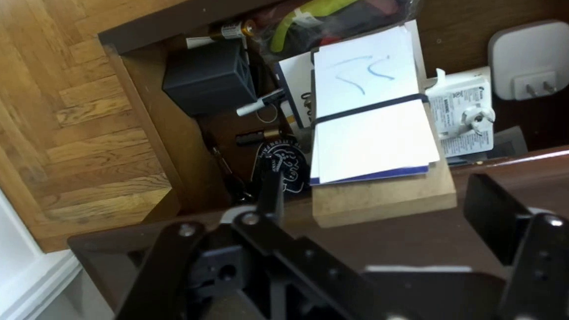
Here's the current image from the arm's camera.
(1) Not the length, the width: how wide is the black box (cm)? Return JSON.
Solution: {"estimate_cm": 8.1}
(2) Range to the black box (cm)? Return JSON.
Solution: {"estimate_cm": 32.8}
